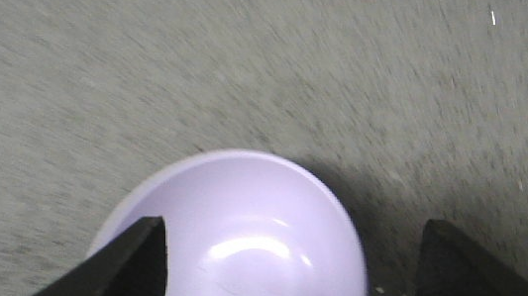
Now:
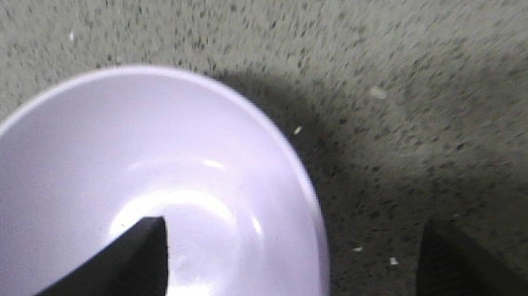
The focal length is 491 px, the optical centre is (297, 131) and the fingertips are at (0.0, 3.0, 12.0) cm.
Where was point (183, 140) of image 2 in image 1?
[259, 204]
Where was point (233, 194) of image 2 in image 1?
[293, 245]
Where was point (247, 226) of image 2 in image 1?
[301, 270]
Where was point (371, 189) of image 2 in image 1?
[391, 246]
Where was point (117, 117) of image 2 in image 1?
[215, 187]
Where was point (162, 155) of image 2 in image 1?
[243, 215]
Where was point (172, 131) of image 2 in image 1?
[252, 197]
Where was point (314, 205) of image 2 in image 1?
[358, 251]
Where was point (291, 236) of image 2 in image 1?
[337, 277]
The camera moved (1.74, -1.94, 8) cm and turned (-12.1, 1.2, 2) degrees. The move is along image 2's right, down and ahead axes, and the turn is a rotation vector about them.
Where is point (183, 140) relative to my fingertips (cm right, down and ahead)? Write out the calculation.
Same point in image 1: (259, 204)
Lens distortion: small
With the camera's turn undone = (259, 204) rotated by (12.1, -1.2, -2) degrees = (250, 101)
Parallax in x = 250 - 183 = 67 px
Pixels from centre = 250 - 297 = -47 px
Depth = (focal length × move right - pixels from centre × move ahead) / parallax = (491 × 1.74 - (-47) × 8) / 67 = (854.34 - (-376)) / 67 = 1230.34 / 67 = 18.4 cm
Right of the camera = (x - centre x) × depth / focal length = (183 - 297) × 18.4 / 491 = -4.3 cm
Down from the camera = (y - centre y) × depth / focal length = (140 - 131) × 18.4 / 491 = 0.3 cm
From the fingertips = (right, down, depth) - fingertips = (-4.3, 0.3, 18.4) - (0.0, 3.0, 12.0) = (-4.3, -2.7, 6.4) cm
Is that point where the fingertips would close? no
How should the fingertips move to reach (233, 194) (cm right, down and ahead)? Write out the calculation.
Same point in image 1: (293, 245)
Lens distortion: small
With the camera's turn undone = (293, 245) rotated by (12.1, -1.2, -2) degrees = (285, 140)
Parallax in y = 140 - 194 = -54 px
Pixels from centre = 140 - 131 = 9 px
Depth = (focal length × move down - pixels from centre × move ahead) / parallax = (491 × (-1.94) - 9 × 8) / (-54) = (-952.54 - 72) / (-54) = -1024.54 / (-54) = 19.0 cm
Right of the camera = (x - centre x) × depth / focal length = (233 - 297) × 19.0 / 491 = -2.5 cm
Down from the camera = (y - centre y) × depth / focal length = (194 - 131) × 19.0 / 491 = 2.4 cm
From the fingertips = (right, down, depth) - fingertips = (-2.5, 2.4, 19.0) - (0.0, 3.0, 12.0) = (-2.5, -0.6, 7.0) cm
Is that point where the fingertips would close? no
